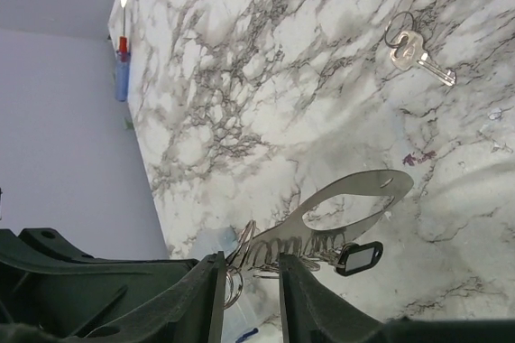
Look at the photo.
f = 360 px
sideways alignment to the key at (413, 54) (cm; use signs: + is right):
10.9
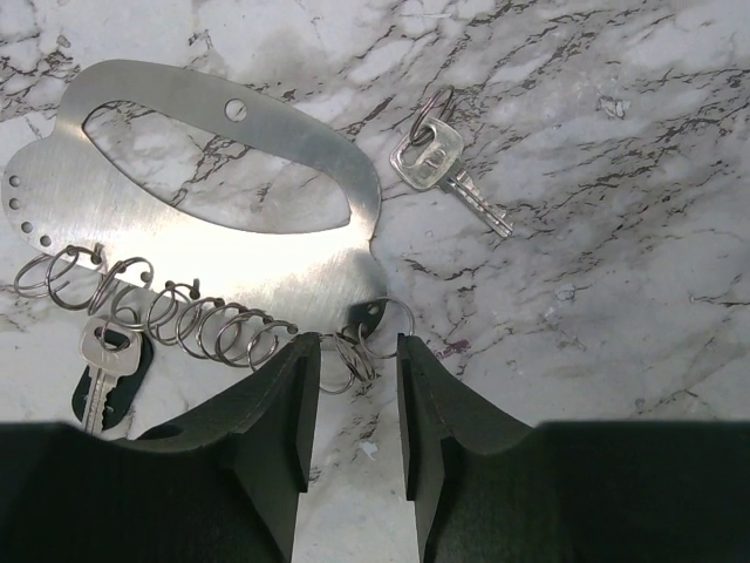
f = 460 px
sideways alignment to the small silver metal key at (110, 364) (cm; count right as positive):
-10.3
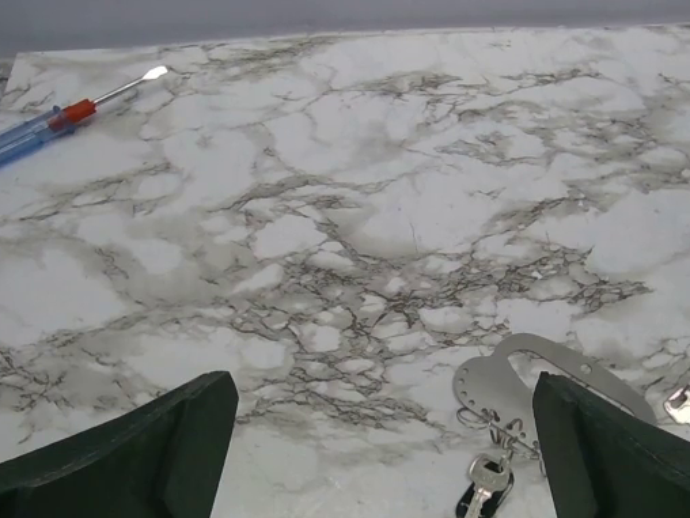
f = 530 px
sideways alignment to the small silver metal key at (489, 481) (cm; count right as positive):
6.0
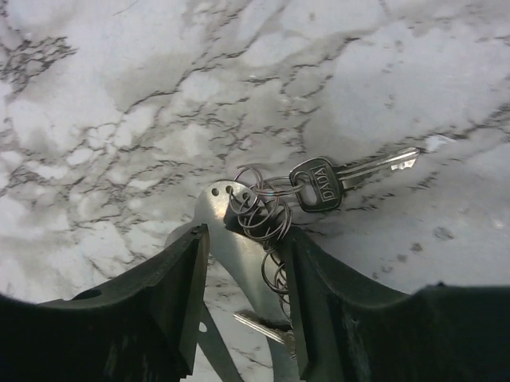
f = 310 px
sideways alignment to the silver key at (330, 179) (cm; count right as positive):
3.8
